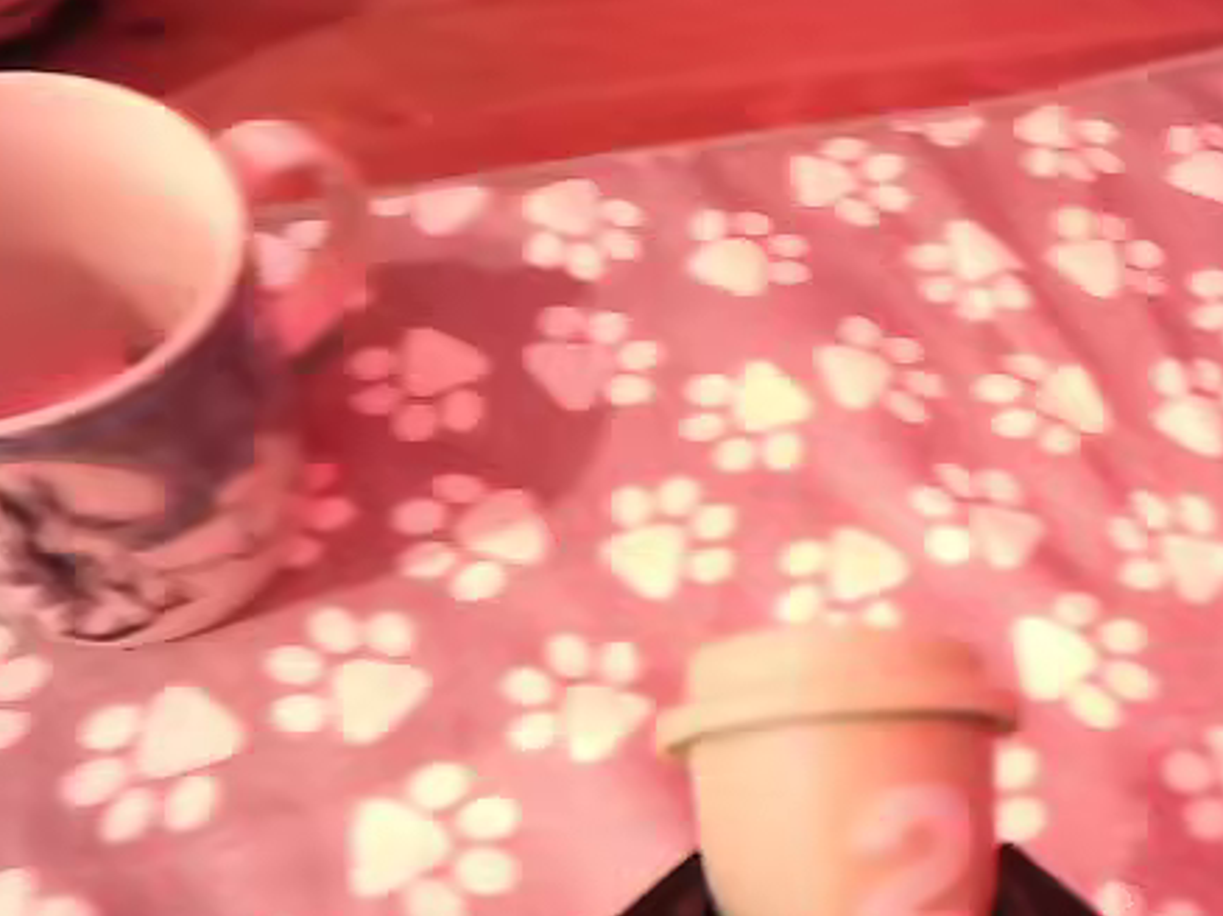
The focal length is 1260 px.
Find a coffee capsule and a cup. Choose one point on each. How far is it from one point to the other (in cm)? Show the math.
Coffee capsule: pixel (839, 864), depth ≈ 10.6 cm
Cup: pixel (73, 350), depth ≈ 27.4 cm
Difference across the image ≈ 17.8 cm
Depth difference = 27.4 - 10.6 = 16.8 cm
Total distance = √(difference across the image² + depth difference²) = √(17.8² + 16.8²) = 24.5 cm
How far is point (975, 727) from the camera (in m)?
0.112
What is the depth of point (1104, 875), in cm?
26.1
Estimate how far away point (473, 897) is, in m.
0.244
